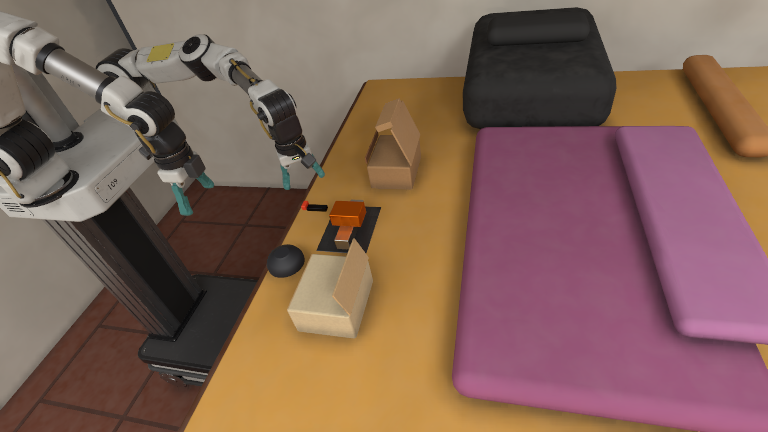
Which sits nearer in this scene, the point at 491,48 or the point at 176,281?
the point at 491,48

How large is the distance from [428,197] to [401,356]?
1.509ft

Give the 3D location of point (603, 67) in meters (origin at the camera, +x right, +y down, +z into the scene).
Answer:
(0.597, -0.404, 1.147)

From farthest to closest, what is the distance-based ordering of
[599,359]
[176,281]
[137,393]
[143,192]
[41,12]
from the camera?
[143,192]
[41,12]
[137,393]
[176,281]
[599,359]

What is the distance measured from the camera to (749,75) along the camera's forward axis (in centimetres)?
133.8

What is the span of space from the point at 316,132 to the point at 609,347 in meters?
1.862

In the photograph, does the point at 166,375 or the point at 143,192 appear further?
the point at 143,192

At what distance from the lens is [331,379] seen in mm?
784

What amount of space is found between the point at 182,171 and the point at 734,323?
3.199 ft

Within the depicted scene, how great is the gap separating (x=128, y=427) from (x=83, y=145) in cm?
115.0

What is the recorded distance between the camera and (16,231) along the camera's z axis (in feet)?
5.853

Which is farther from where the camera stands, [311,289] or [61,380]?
[61,380]

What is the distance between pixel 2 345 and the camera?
175.3 centimetres

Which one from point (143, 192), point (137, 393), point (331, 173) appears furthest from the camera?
point (143, 192)

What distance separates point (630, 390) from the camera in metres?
0.641

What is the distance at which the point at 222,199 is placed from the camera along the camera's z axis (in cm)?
262.2

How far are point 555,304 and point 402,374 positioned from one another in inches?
12.07

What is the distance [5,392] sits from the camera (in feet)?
5.817

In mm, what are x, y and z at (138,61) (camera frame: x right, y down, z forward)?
(-625, -393, 1073)

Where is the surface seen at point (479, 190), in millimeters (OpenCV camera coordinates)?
(232, -62, 1026)

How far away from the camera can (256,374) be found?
813 mm

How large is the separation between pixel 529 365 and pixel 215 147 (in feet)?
7.531

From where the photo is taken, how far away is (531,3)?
1621 millimetres
